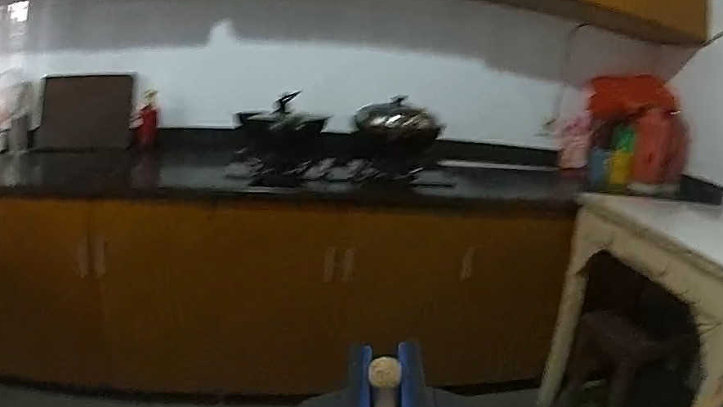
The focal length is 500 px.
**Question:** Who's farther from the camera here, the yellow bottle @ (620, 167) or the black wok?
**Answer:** the yellow bottle

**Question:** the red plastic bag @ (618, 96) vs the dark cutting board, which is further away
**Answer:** the red plastic bag

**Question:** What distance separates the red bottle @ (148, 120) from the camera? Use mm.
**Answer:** approx. 1717 millimeters

